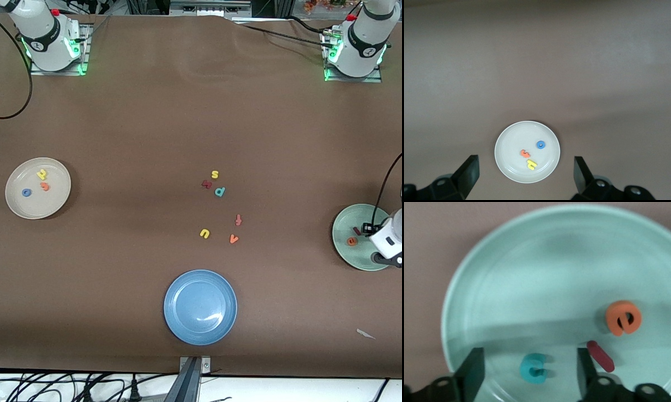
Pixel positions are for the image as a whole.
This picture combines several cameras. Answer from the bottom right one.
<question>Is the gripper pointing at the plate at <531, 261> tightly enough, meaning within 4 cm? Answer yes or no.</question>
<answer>No.</answer>
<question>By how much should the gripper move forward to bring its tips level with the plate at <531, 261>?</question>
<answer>Estimated 0.9 cm.</answer>
